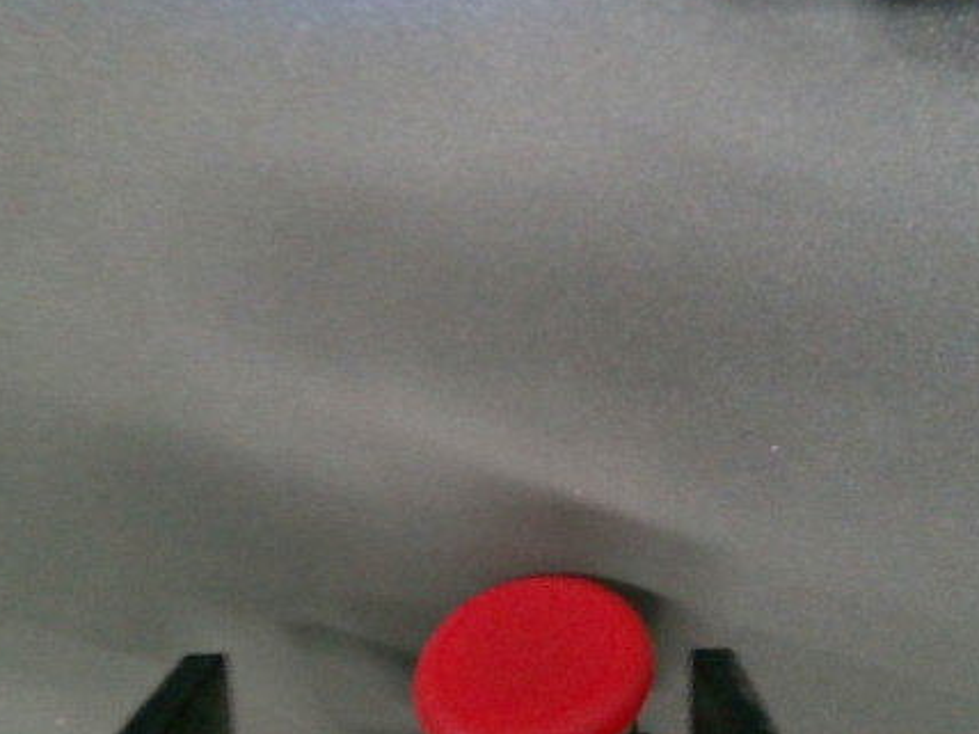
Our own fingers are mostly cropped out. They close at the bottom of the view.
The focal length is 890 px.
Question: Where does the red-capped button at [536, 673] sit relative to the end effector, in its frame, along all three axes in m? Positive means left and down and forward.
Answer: (-0.013, -0.020, -0.027)

